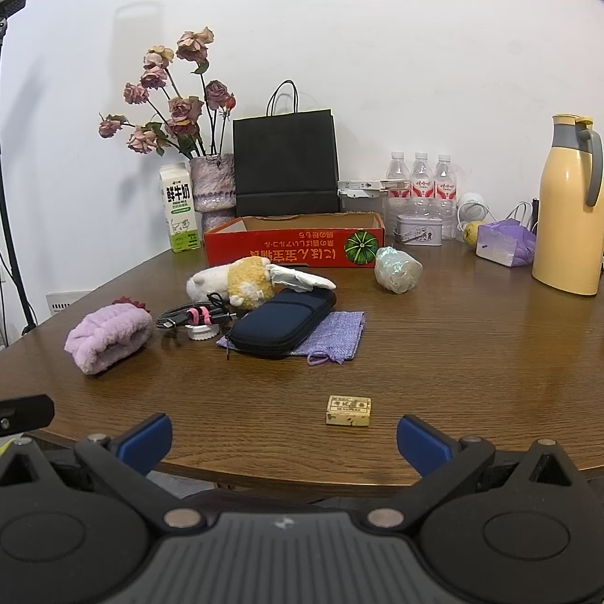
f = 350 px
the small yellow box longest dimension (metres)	0.03
